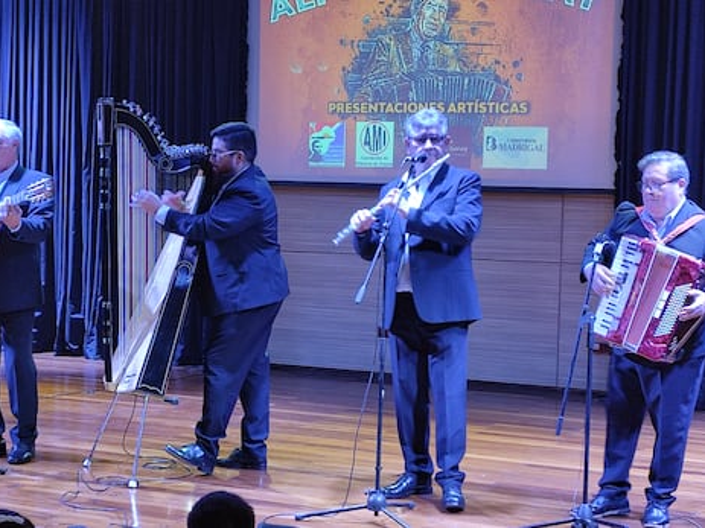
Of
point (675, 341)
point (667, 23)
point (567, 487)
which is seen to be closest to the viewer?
point (675, 341)

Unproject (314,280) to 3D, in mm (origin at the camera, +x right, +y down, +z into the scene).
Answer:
(-279, 123, 9604)

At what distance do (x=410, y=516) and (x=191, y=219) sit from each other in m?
1.55

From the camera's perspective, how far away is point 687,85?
8.39m

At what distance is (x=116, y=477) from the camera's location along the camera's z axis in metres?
5.90

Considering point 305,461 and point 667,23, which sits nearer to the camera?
point 305,461

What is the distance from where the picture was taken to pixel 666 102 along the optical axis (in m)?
8.41

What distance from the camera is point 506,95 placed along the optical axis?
896cm

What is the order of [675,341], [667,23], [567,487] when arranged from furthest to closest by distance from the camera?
1. [667,23]
2. [567,487]
3. [675,341]

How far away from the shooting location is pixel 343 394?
28.5 ft

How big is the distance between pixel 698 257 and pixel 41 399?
4535 millimetres

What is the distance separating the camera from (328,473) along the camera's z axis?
6.12m

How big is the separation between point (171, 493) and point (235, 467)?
1.91 feet

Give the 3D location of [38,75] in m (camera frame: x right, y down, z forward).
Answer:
(-2.50, -1.51, 10.34)

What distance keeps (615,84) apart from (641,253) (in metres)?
3.91

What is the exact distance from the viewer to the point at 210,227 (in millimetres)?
5609

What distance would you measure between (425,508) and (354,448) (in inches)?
55.8

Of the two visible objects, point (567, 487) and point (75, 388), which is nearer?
point (567, 487)

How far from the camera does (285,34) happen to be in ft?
31.2

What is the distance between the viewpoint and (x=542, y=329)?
901 centimetres

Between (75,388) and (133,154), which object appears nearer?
(133,154)

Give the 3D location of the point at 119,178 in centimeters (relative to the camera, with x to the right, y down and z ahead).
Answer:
(-99, -36, 554)

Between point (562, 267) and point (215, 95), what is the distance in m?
2.85
